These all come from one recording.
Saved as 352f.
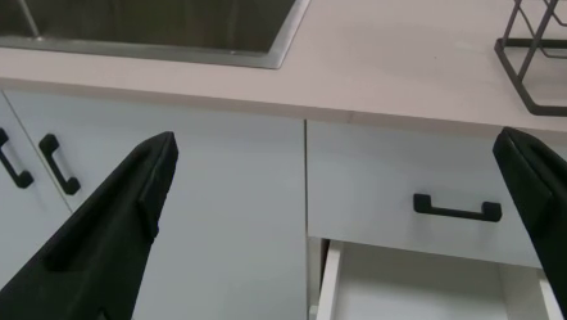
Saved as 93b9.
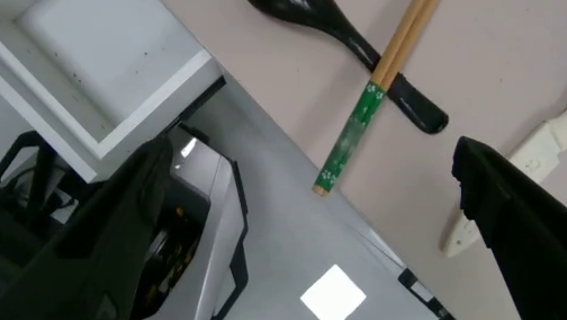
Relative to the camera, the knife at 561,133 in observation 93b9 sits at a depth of 23 centimeters.
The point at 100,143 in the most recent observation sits 51 centimeters from the camera.
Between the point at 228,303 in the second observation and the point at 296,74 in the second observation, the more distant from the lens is the point at 228,303 in the second observation.
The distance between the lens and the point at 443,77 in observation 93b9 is 23 centimeters.
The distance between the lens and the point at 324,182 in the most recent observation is 22 centimeters.
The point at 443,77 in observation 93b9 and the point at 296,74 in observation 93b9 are 9 centimeters apart.
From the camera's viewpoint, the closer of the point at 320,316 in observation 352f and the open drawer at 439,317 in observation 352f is the point at 320,316 in observation 352f.
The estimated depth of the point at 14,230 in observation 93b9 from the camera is 40 centimeters.
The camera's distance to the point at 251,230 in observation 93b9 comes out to 94 centimeters.
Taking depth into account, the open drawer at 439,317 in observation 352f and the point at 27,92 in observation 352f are 66 centimeters apart.
